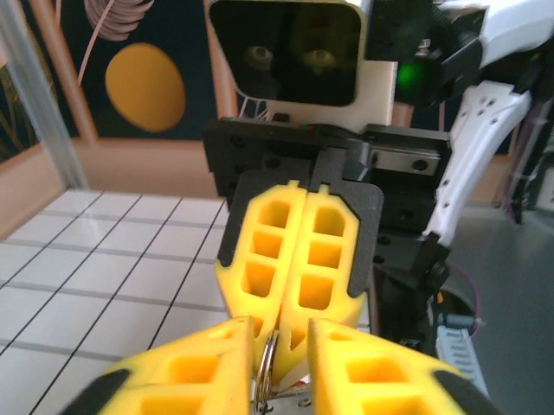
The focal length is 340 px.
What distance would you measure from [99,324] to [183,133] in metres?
0.437

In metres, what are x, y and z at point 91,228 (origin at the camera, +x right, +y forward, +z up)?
(-0.376, 0.696, -0.039)

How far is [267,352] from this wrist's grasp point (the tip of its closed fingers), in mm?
10

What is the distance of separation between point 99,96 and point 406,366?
0.849 m

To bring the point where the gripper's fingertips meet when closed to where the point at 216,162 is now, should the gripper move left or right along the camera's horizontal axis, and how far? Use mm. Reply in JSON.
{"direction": "left", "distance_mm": 28}

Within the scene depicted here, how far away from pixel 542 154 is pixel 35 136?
106.2cm

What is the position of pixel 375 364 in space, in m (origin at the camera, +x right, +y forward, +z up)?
(0.021, 0.072, -0.033)

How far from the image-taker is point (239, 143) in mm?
145

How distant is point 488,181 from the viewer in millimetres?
702

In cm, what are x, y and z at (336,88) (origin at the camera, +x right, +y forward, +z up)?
(2.0, 11.2, 4.0)

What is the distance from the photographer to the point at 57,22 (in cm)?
67.9

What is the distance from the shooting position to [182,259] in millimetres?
612

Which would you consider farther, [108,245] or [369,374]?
[108,245]

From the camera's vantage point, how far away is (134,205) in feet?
2.513

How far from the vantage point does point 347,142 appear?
0.437 ft

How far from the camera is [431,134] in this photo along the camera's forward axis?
0.138 m

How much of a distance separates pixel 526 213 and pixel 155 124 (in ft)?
2.657

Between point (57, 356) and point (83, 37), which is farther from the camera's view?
point (83, 37)

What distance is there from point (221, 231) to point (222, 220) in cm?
3.4

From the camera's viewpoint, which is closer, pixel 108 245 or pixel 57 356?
pixel 57 356

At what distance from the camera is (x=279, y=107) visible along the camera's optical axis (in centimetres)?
15.0

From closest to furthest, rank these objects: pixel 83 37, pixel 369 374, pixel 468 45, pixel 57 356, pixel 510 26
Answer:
1. pixel 369 374
2. pixel 468 45
3. pixel 510 26
4. pixel 57 356
5. pixel 83 37

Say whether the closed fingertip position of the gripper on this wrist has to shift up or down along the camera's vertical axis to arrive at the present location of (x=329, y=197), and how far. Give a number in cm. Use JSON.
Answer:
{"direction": "up", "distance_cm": 3.8}

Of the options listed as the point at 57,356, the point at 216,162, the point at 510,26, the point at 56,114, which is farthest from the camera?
the point at 56,114

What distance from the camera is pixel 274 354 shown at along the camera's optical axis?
102 millimetres

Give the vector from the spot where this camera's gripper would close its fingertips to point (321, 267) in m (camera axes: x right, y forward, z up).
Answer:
(0.014, 0.017, 0.015)

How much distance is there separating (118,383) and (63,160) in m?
0.934
